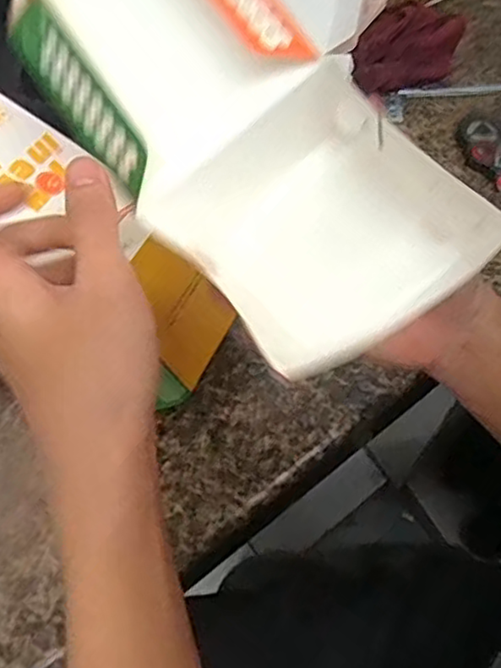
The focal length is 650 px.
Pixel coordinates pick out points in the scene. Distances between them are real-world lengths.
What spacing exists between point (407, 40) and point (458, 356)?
1.384ft

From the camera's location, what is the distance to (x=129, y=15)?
30.6 centimetres

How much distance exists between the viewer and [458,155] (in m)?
0.606

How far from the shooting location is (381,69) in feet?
2.032

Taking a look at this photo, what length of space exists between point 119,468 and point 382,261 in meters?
0.160

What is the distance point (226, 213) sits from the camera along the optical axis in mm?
350

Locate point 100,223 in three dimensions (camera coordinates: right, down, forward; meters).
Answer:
(-0.061, -0.045, 0.264)

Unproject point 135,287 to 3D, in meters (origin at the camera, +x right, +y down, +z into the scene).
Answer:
(-0.045, -0.019, 0.261)

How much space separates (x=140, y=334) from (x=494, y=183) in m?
0.453

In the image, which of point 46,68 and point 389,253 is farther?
point 389,253

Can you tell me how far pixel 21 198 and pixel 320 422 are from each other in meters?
0.265

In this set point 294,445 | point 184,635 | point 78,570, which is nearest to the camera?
point 78,570

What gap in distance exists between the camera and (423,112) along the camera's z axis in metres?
0.633

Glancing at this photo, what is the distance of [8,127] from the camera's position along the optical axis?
409mm

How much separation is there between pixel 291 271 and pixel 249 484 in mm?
170

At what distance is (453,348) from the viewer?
1.097 feet

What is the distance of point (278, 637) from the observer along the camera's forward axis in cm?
54.1

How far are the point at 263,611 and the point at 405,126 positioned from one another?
461 mm

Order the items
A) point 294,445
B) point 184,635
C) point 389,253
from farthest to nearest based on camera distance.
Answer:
point 294,445
point 389,253
point 184,635

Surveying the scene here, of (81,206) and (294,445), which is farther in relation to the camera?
(294,445)

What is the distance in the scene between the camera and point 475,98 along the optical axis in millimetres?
633

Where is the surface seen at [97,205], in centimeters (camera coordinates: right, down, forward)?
(-6.3, -5.3, 26.7)

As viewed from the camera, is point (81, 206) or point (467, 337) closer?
point (81, 206)
